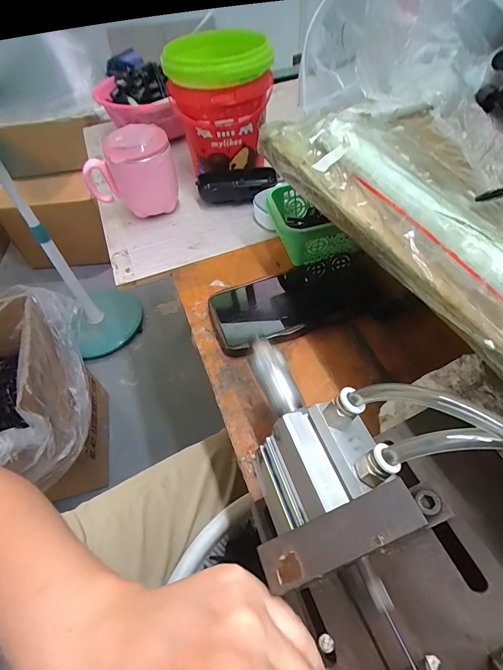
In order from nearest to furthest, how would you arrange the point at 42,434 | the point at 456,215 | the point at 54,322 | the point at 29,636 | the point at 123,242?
the point at 29,636 < the point at 456,215 < the point at 123,242 < the point at 42,434 < the point at 54,322

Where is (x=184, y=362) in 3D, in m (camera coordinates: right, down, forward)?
(-0.223, 0.092, 1.175)

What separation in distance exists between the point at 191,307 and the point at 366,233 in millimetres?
209

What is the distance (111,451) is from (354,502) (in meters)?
1.160

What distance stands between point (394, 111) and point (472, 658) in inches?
13.84

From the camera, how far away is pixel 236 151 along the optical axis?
47.2cm

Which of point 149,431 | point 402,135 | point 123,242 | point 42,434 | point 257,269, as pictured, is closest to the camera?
point 402,135

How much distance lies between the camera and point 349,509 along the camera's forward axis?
0.500 ft

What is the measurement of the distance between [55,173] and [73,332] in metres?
0.871

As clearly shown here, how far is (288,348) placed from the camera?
1.085ft

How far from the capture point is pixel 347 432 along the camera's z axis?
0.608ft

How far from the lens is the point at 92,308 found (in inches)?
50.73

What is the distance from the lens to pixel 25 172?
138.5 centimetres

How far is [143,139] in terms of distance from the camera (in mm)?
411

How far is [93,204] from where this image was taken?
1305 millimetres

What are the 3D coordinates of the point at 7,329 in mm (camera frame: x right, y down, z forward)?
(-595, -14, 863)

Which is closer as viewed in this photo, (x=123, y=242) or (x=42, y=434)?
(x=123, y=242)

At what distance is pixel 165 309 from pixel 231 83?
1.010 m

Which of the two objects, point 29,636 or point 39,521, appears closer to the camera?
point 29,636

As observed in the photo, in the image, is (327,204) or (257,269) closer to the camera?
(327,204)

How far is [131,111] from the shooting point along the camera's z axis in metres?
0.550

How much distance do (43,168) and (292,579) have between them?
62.56 inches

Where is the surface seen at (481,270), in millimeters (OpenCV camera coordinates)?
(108, -30, 166)
